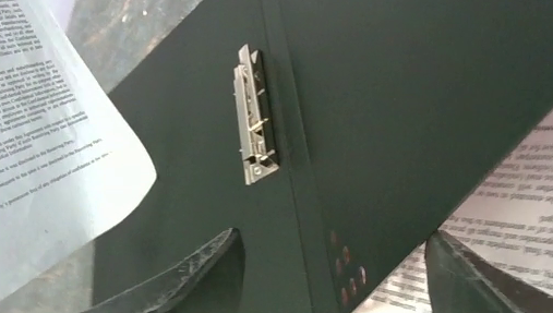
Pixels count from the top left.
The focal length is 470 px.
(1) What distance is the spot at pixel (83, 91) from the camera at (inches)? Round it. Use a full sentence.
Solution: The spot at pixel (83, 91) appears at a camera distance of 14 inches.
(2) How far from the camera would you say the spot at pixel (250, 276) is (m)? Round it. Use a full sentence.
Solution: The estimated depth of the spot at pixel (250, 276) from the camera is 0.29 metres.
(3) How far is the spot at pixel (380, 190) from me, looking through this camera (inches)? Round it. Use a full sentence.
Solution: The z-distance from the camera to the spot at pixel (380, 190) is 9 inches.
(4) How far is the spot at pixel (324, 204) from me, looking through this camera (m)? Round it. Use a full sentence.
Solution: The z-distance from the camera to the spot at pixel (324, 204) is 0.26 metres.
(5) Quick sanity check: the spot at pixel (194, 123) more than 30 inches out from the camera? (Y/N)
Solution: N
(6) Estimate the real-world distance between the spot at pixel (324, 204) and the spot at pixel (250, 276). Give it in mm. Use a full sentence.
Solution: The 3D distance between the spot at pixel (324, 204) and the spot at pixel (250, 276) comes to 68 millimetres.
